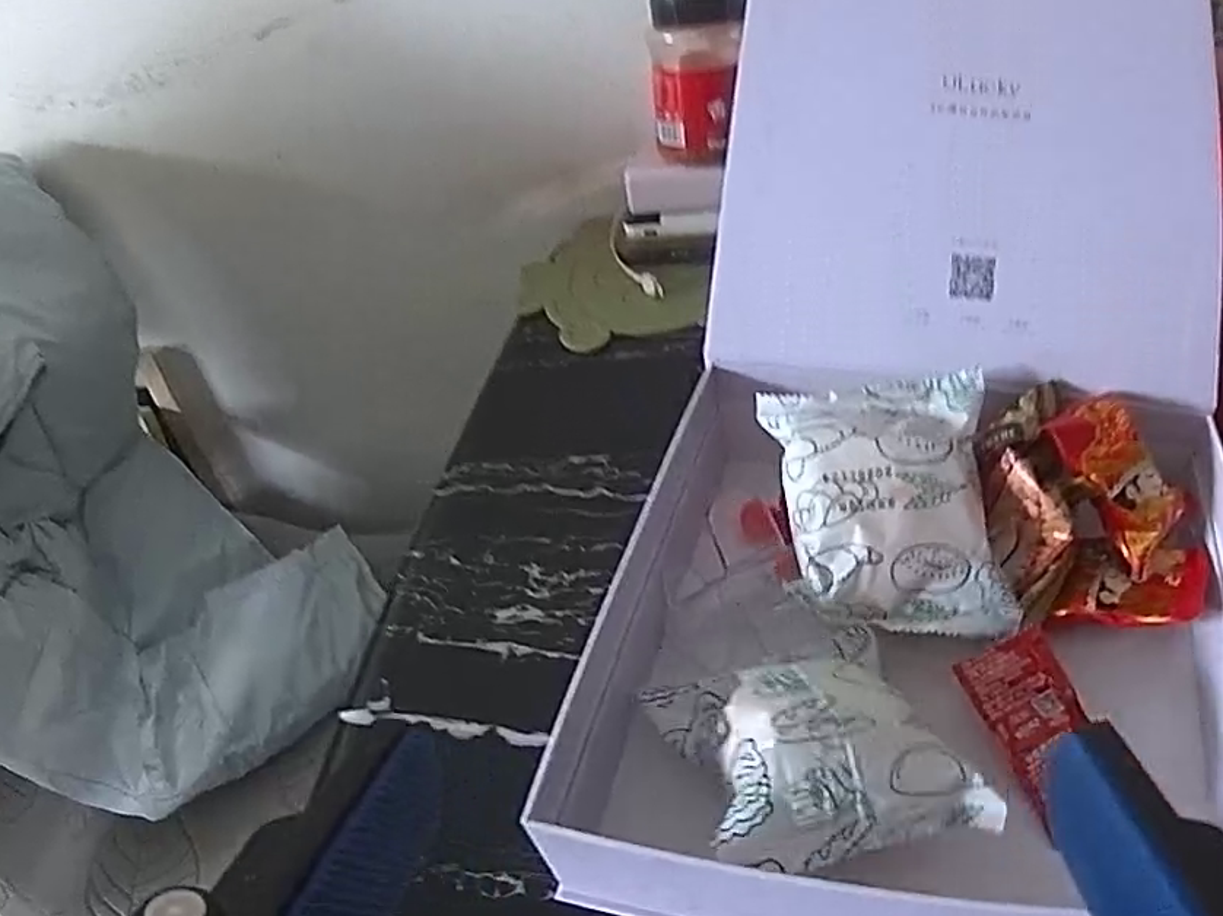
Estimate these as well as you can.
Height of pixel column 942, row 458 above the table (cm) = 6.7
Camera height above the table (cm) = 28.7
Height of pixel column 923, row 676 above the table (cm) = 0.0
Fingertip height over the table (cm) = 17.3
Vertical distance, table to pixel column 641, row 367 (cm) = 0.0
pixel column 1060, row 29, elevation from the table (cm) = 18.3
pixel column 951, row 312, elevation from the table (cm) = 8.1
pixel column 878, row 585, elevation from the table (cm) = 4.3
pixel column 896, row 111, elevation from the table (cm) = 14.6
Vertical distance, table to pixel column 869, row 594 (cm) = 4.0
